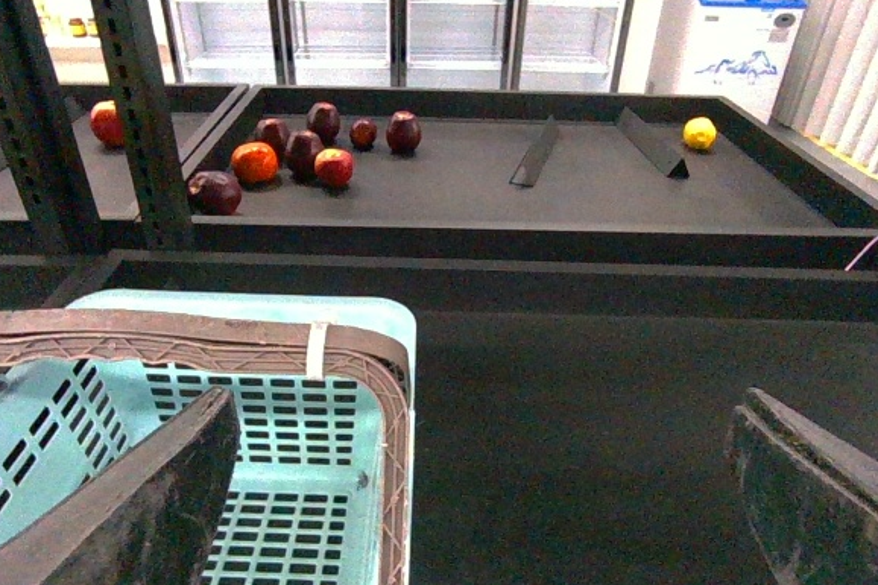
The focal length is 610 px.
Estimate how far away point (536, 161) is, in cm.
126.7
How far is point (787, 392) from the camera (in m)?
0.70
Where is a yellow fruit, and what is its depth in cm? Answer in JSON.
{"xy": [701, 132], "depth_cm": 134.5}
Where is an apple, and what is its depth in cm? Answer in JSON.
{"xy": [403, 134], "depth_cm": 129.4}
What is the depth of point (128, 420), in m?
0.54
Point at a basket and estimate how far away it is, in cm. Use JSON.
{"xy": [309, 558], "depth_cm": 49.7}
